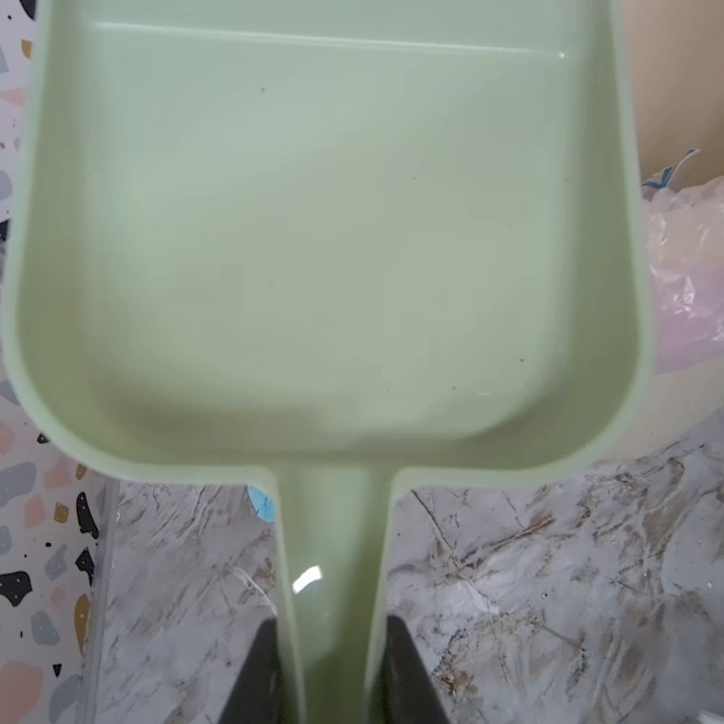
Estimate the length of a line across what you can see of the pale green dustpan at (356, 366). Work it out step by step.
Actual size ≈ 11.1 cm
Endpoints: (4, 339), (640, 388)
Apparent size = √((640 - 4)² + (388 - 339)²) = 638 px
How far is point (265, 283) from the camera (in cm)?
11.0
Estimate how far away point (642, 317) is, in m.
0.091
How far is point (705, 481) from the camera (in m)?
0.353
